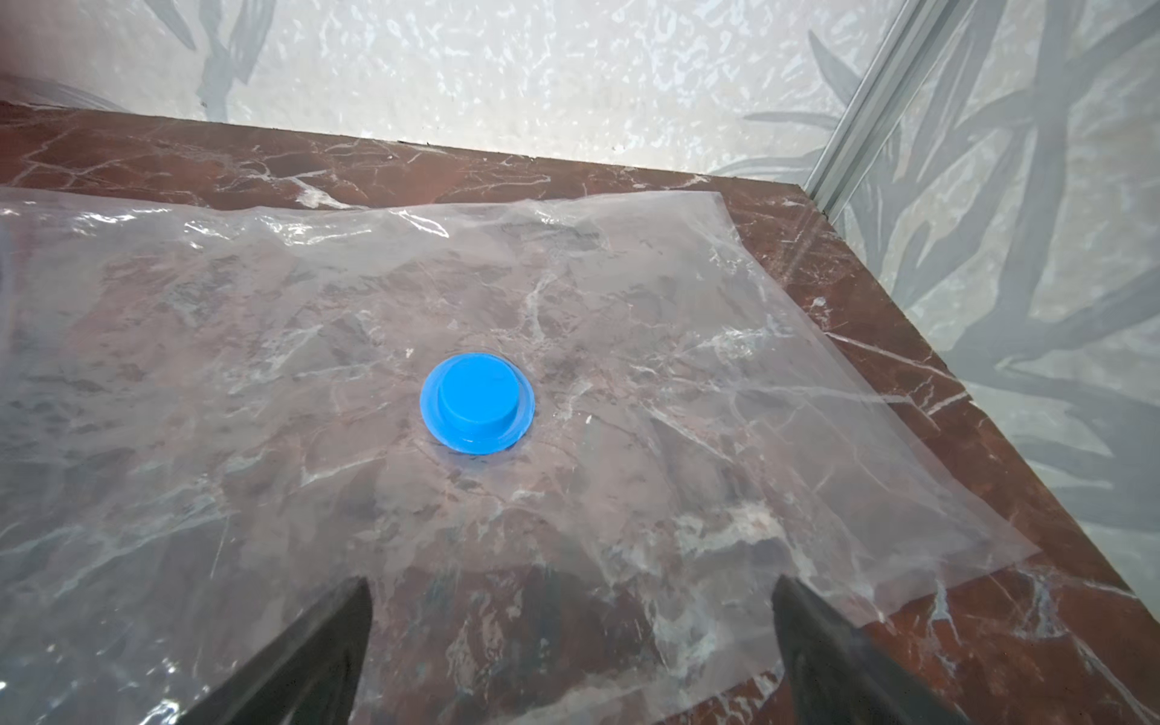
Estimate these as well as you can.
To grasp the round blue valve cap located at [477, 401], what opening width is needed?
5.3 centimeters.

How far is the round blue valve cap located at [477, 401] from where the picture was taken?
18.5 centimeters.

